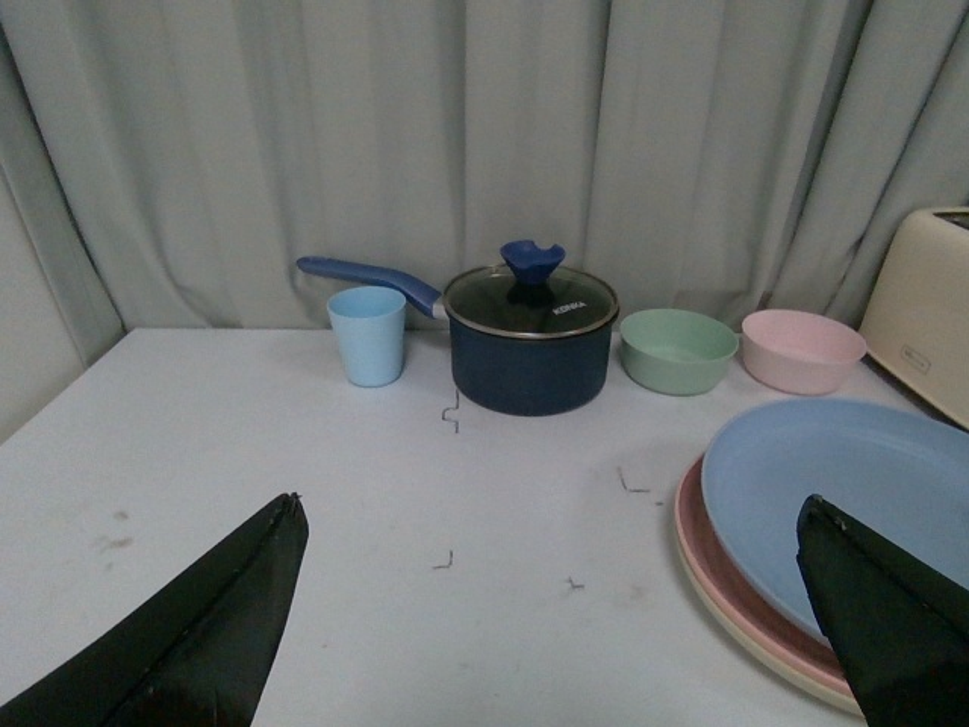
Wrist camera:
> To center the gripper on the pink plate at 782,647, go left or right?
Right.
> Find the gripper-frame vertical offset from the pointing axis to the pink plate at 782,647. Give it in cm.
22.3 cm down.
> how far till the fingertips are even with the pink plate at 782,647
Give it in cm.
Around 12.9 cm.
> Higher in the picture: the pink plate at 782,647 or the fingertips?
The fingertips.
